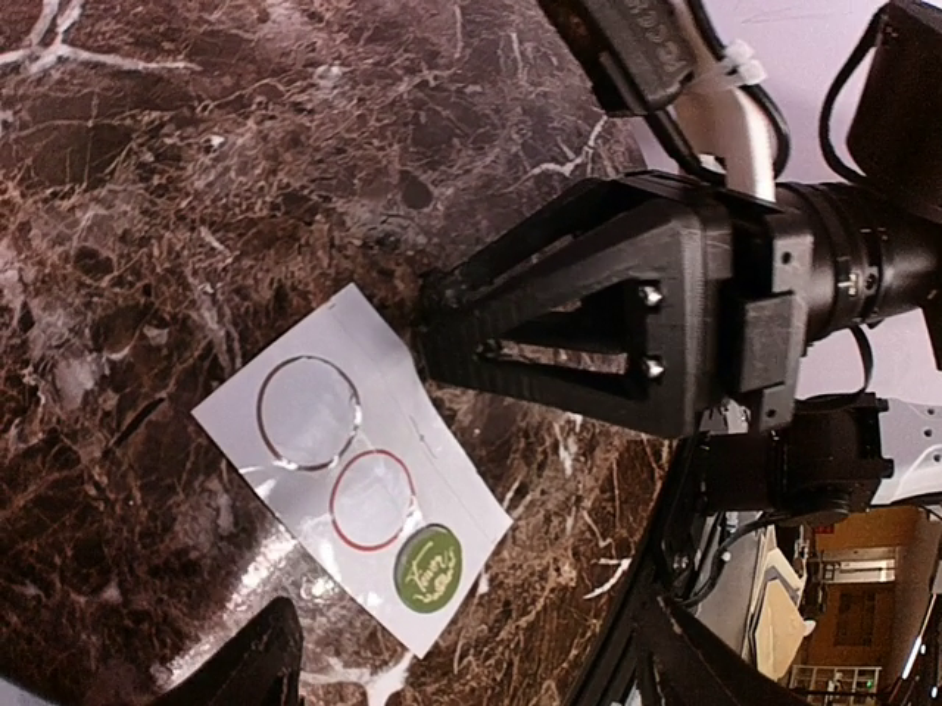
how much further forward from fingertips to the small yellow-green round sticker at x=430, y=555
(Unit: cm)
Roughly 6.1 cm ahead of the tips.
Where does the small yellow-green round sticker at x=430, y=555 sit, left or right, with respect to the gripper?
Confirmed: left.
